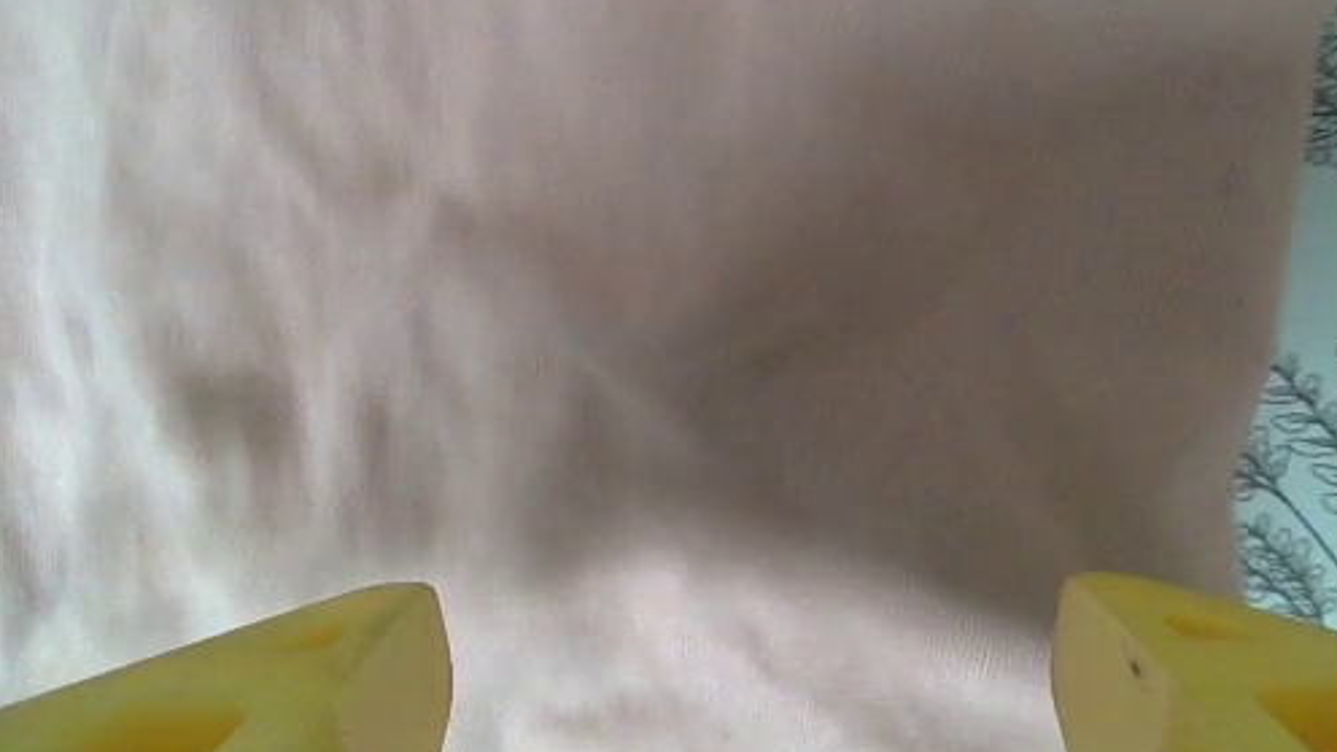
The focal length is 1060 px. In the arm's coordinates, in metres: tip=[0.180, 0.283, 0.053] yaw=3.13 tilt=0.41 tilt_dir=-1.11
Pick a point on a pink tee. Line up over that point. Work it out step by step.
Pink tee: at (756, 362)
Spot straight below the gripper: (808, 490)
Error right in the picture ≈ -0.006 m
Error up in the picture ≈ 0.015 m
Picture right, in the arm's axes = (cos(yaw), sin(yaw)) = (cos(3.13), sin(3.13)) = (-1.000, 0.012)
Picture up, in the arm's axes = (-sin(yaw), cos(yaw)) = (-0.012, -1.000)
Move = error right * picture right + error up * picture up = -0.006 * (-1.000, 0.012) + 0.015 * (-0.012, -1.000) = (0.006, -0.015) m
Target = tip + move = (0.180, 0.283) + (0.006, -0.015) = (0.186, 0.268) m
Distance to move = sqrt(0.006^2 + (-0.015)^2) = 0.016 m
Lined up already (within 0.02 m)? 0.016 < 0.02, so yes
